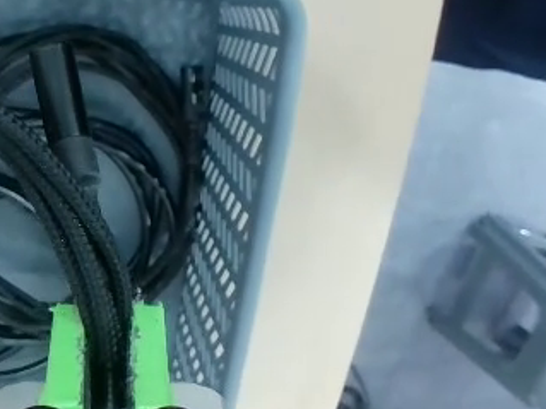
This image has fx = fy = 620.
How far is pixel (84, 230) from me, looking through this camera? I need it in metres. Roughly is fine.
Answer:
I'd estimate 0.13 metres.
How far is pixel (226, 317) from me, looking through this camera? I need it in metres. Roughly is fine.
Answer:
I'd estimate 0.29 metres.
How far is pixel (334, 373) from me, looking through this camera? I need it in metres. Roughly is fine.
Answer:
I'd estimate 0.46 metres.
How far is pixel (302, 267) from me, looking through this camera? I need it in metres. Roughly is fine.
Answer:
I'd estimate 0.42 metres.
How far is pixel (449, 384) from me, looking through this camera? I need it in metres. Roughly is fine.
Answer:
I'd estimate 1.66 metres.
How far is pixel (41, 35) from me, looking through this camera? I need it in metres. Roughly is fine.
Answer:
I'd estimate 0.30 metres.
